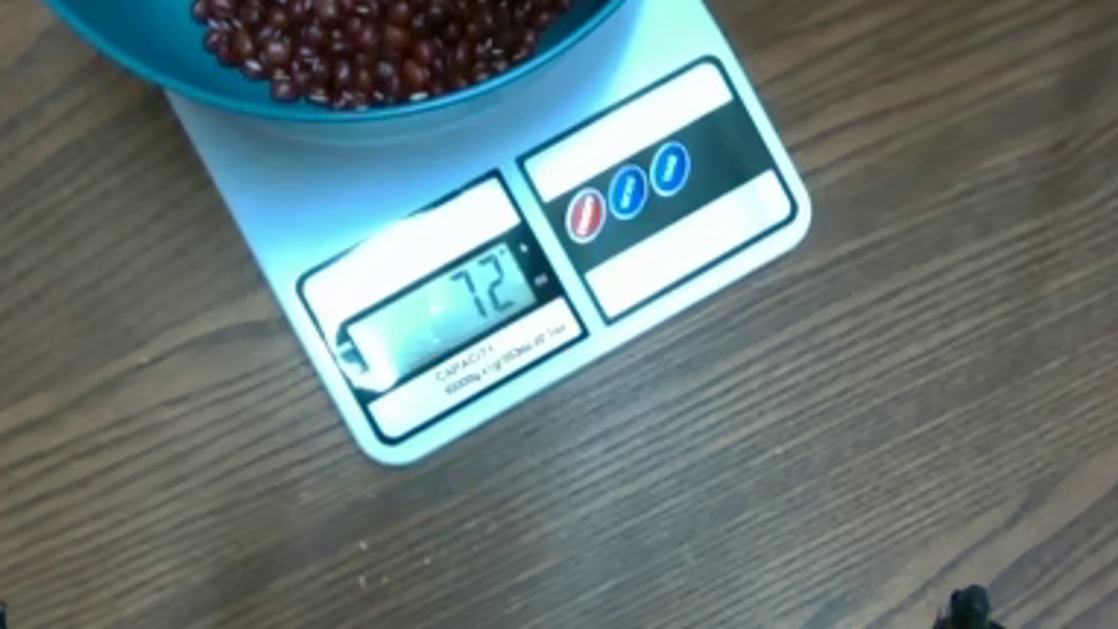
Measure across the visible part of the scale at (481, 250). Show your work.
Actual size ≈ 15.1 cm
Edge pixels: (272, 290), (726, 46)
Apparent size = sqrt((726 - 272)^2 + (290 - 46)^2) = 515 px
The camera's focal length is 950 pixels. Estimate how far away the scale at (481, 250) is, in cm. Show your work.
Distance = focal length * actual size / apparent size = 950 * 15.1 / 515 = 27.9 cm
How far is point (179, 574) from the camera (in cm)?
28.3
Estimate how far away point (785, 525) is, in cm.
28.7
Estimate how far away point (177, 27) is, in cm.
25.1
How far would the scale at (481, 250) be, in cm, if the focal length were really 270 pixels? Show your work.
Distance = focal length * actual size / apparent size = 270 * 15.1 / 515 = 7.9 cm
